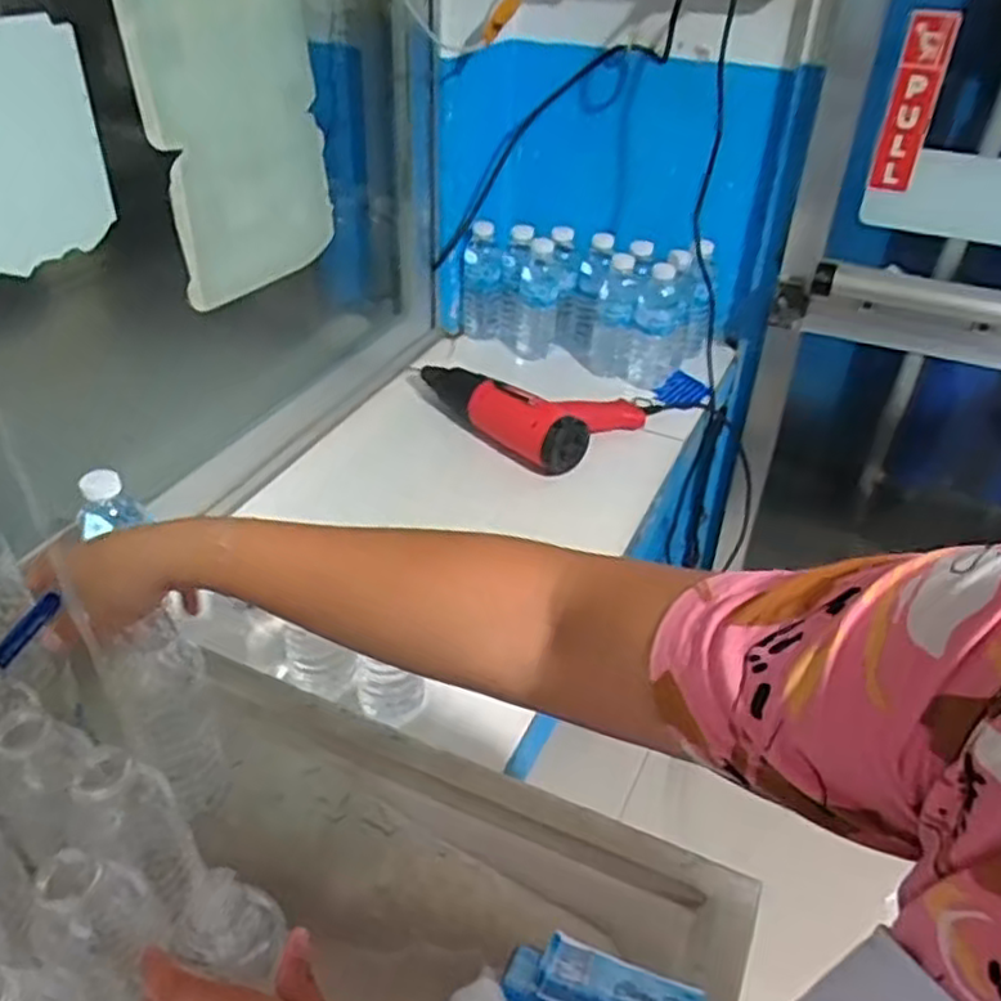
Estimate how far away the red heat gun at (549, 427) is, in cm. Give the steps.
Endpoints: (419, 375), (647, 419)
True span ≈ 30.6 cm
Span in pixels = sqrt((647 - 419)^2 + (419 - 375)^2) = 232 px
Focal length ≈ 830 px
Distance from the camera = focal length * true span / span in pixels = 830 * 30.6 / 232 = 109.5 cm
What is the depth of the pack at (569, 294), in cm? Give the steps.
Endpoints: (460, 271), (706, 330)
True span ≈ 36.7 cm
Span in pixels = sqrt((706 - 460)^2 + (330 - 271)^2) = 253 px
Distance from the camera = focal length * true span / span in pixels = 830 * 36.7 / 253 = 120.4 cm
